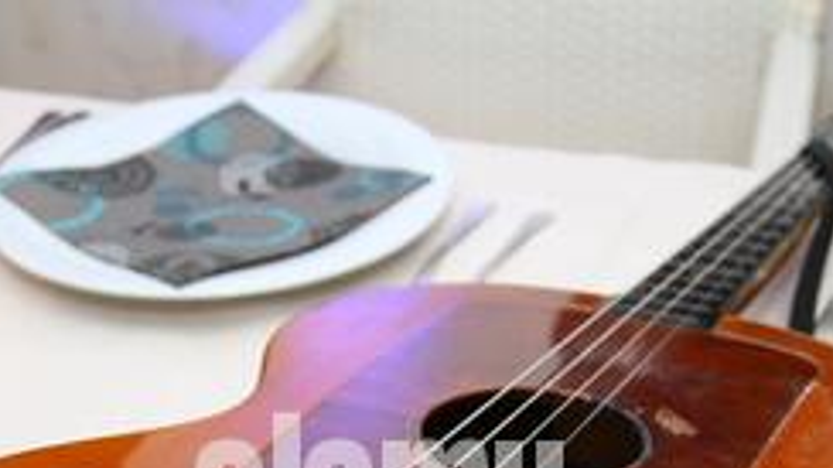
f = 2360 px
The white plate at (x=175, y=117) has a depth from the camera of 1.44 metres.
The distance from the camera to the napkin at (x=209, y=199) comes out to 1.34 metres.
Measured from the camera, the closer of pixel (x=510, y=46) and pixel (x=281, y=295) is pixel (x=281, y=295).
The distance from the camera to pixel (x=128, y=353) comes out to 1.24 metres.
